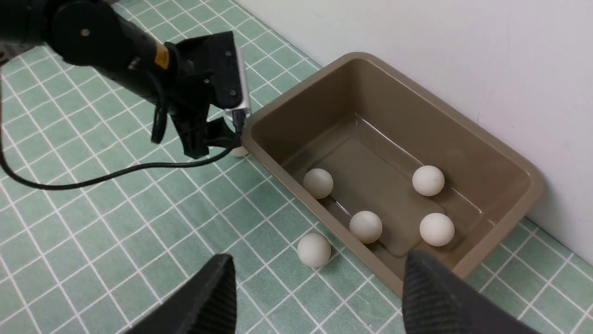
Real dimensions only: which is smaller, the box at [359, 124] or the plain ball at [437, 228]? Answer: the plain ball
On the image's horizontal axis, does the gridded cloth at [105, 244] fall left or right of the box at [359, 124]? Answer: left
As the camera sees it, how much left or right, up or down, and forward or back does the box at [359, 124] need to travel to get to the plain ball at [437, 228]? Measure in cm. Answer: right: 7.6 cm / down: 13.9 cm / back: 13.0 cm
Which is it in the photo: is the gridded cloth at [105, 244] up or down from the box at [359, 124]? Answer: down
